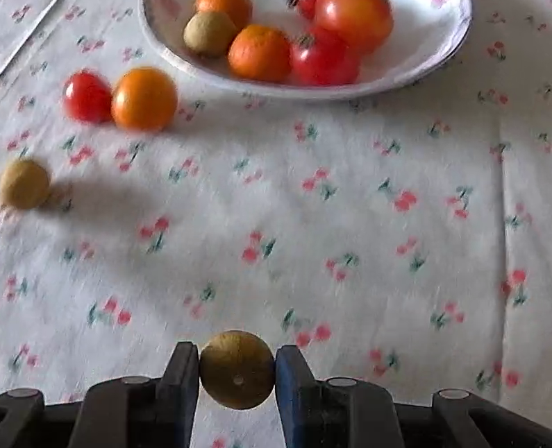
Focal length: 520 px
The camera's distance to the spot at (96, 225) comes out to 22.6 cm.
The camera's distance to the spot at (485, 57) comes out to 27.8 cm.
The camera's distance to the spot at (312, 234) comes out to 22.2 cm.
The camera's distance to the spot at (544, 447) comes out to 7.0 cm.
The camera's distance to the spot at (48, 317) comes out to 20.3 cm.
